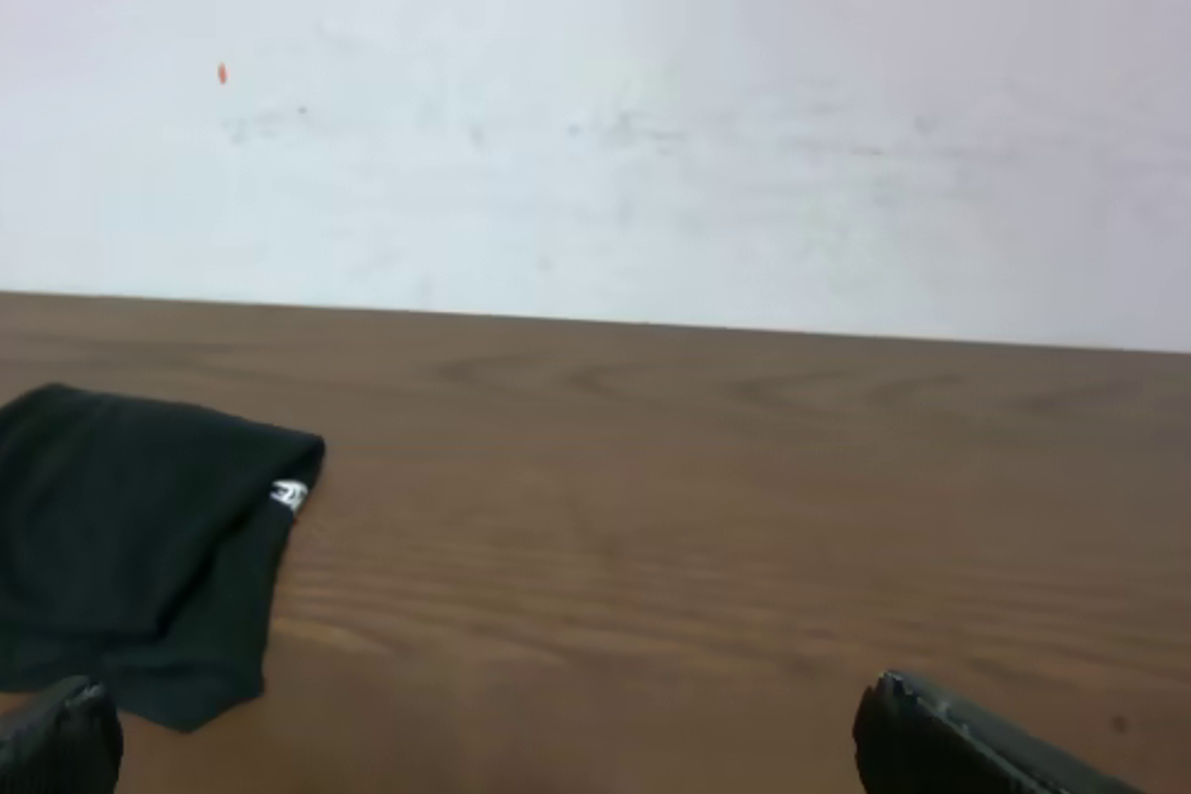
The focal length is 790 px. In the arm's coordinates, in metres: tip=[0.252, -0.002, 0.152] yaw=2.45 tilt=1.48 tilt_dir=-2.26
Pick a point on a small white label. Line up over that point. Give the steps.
Small white label: at (289, 492)
Spot straight below the gripper: below the picture
Gap right in the picture ≈ -0.091 m
Gap up in the picture ≈ 0.253 m
Picture right, in the arm's axes = (cos(yaw), sin(yaw)) = (cos(2.45), sin(2.45)) = (-0.770, 0.638)
Picture up, in the arm's axes = (-sin(yaw), cos(yaw)) = (-0.638, -0.770)
Move = gap right × picture right + gap up × picture up = -0.091 × (-0.770, 0.638) + 0.253 × (-0.638, -0.770) = (-0.091, -0.253) m
Target = tip + move = (0.252, -0.002) + (-0.091, -0.253) = (0.161, -0.255) m
Length of the move = √((-0.091)² + (-0.253)²) = 0.269 m
Already lined up (within 0.02 m)? 0.269 ≥ 0.02, so no
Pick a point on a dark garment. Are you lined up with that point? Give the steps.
Dark garment: at (68, 555)
Spot straight below the gripper: below the picture
Gap right in the picture ≈ -0.165 m
Gap up in the picture ≈ 0.184 m
Picture right, in the arm's axes = (cos(yaw), sin(yaw)) = (cos(2.45), sin(2.45)) = (-0.770, 0.638)
Picture up, in the arm's axes = (-sin(yaw), cos(yaw)) = (-0.638, -0.770)
Move = gap right × picture right + gap up × picture up = -0.165 × (-0.770, 0.638) + 0.184 × (-0.638, -0.770) = (0.010, -0.247) m
Target = tip + move = (0.252, -0.002) + (0.010, -0.247) = (0.262, -0.249) m
Length of the move = √(0.010² + (-0.247)²) = 0.247 m
Lined up (within 0.02 m)? 0.247 ≥ 0.02, so no
